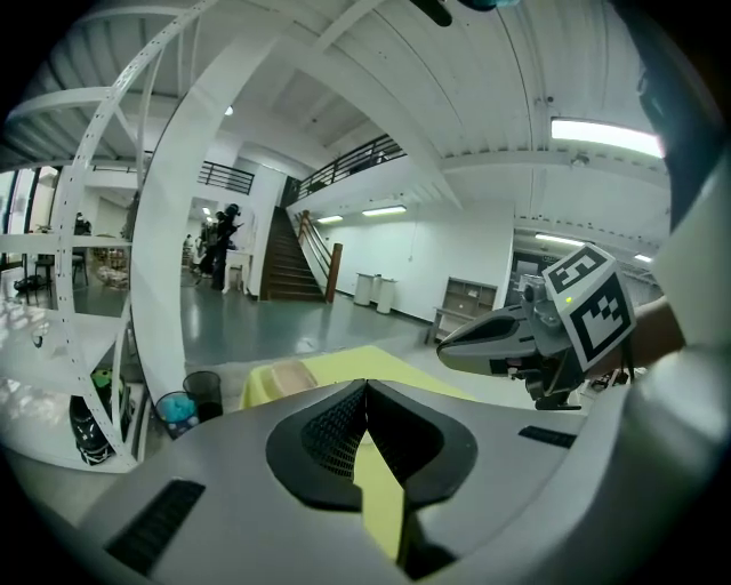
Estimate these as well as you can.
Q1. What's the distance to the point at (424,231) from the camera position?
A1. 11.3 feet

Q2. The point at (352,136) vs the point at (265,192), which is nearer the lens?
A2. the point at (265,192)

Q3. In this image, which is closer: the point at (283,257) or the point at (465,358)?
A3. the point at (465,358)

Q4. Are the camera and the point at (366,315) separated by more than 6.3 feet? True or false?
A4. true

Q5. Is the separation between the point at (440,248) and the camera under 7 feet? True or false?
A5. false

